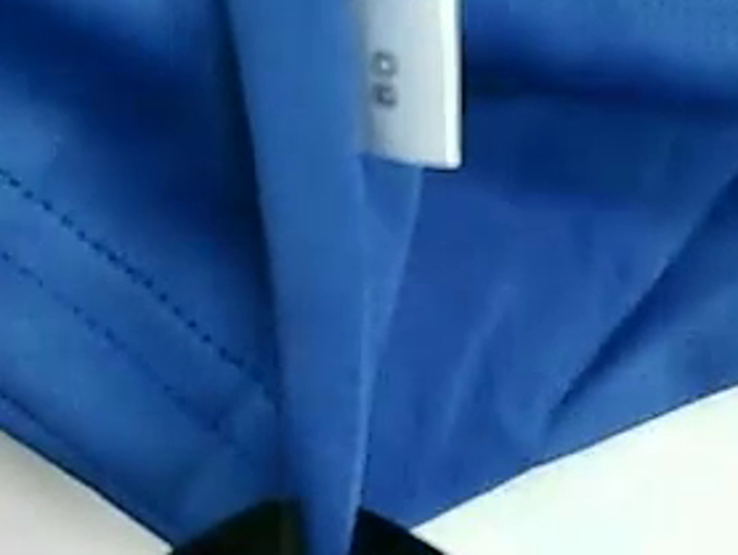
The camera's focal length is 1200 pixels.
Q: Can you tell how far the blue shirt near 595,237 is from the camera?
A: 0.157 m
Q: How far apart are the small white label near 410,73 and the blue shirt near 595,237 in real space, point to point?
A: 0.035 m
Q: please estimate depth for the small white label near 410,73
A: 0.141 m
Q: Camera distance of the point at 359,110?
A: 0.145 m
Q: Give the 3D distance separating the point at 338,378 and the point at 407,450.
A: 0.028 m
